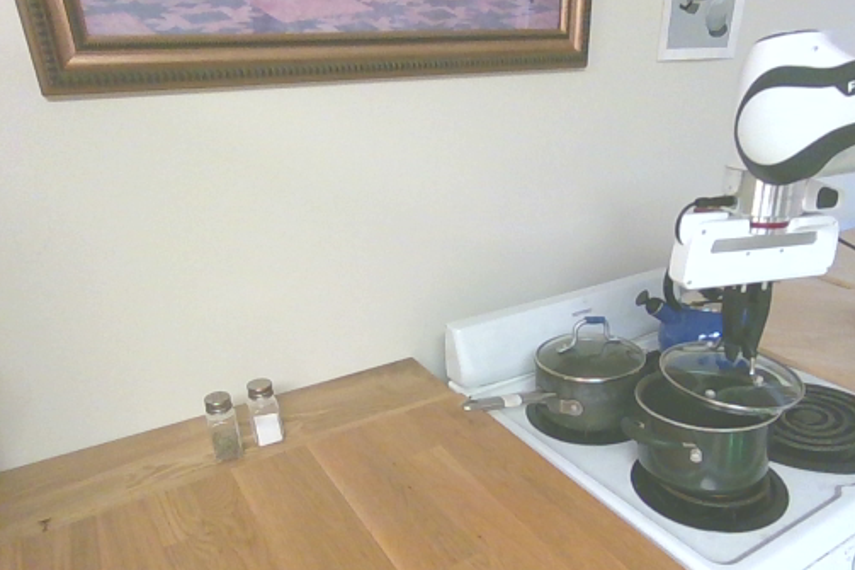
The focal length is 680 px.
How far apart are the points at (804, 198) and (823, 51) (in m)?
0.141
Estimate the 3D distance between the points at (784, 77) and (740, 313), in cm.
28.2
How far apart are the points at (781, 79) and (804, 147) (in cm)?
6.2
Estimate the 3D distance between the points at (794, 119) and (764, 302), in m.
0.267
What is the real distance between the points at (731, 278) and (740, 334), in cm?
7.7
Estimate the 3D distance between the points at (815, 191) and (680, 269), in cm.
15.8
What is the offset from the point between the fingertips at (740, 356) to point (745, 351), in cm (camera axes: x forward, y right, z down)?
-0.7, 0.3, -0.6
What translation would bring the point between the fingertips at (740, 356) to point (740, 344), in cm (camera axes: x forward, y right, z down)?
-2.0, -0.8, -1.4
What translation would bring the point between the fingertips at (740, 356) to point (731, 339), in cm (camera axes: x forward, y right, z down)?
-1.2, -1.5, -2.0
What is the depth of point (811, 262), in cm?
76.6
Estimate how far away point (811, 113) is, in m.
0.547
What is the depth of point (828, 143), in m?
0.546
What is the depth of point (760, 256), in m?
0.744
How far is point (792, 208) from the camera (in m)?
0.703
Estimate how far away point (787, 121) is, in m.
0.560
